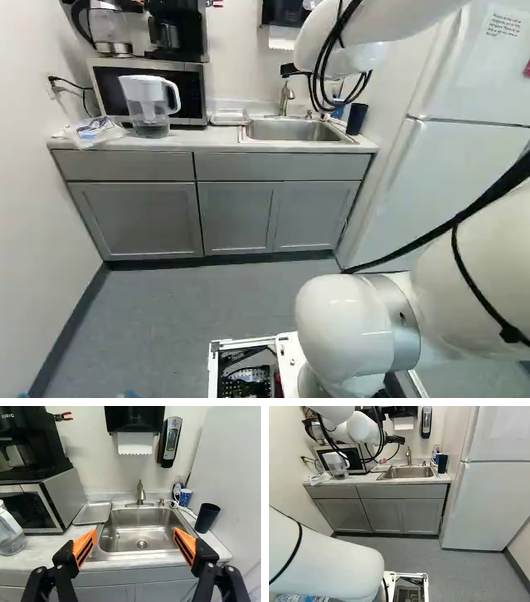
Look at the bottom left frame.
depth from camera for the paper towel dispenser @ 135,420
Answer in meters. 0.475 m
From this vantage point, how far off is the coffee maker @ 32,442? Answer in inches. 18.1 in
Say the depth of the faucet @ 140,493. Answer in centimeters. 62.6 cm
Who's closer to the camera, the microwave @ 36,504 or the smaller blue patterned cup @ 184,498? The microwave
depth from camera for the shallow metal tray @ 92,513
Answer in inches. 30.2 in
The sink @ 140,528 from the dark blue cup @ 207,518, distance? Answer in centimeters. 51.5 cm
